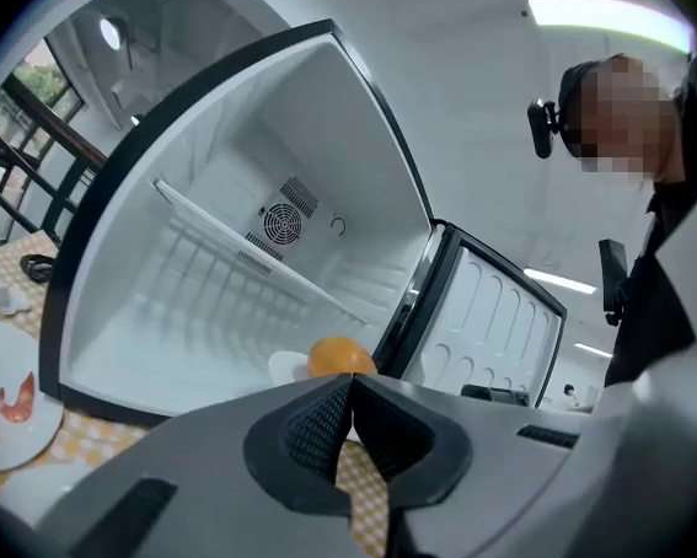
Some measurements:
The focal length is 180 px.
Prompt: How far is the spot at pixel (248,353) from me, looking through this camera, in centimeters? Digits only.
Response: 32.9

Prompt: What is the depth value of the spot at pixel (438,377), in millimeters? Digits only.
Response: 299

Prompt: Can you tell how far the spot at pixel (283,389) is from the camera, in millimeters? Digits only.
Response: 84

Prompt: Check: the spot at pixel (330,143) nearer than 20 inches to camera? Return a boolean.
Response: True

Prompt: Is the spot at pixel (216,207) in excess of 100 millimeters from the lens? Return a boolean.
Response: True

